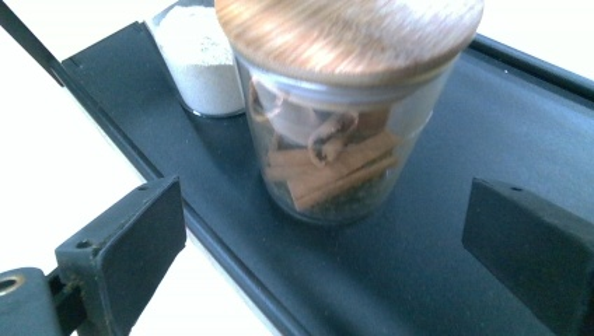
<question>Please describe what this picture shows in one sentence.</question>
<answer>A glass jar with a wooden lid, containing what appear to be cinnamon sticks, stands on a black tray beside a clear container of white powder, with two dark gripper jaws visible at the left and right.</answer>
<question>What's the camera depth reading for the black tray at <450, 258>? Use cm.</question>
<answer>Approximately 12.4 cm</answer>
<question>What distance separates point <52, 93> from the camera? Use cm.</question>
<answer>Approximately 20.3 cm</answer>
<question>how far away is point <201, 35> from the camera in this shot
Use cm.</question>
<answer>Approximately 13.6 cm</answer>
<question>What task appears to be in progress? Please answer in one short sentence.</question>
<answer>The gripper appears to be positioned to grasp a jar on the tray.</answer>
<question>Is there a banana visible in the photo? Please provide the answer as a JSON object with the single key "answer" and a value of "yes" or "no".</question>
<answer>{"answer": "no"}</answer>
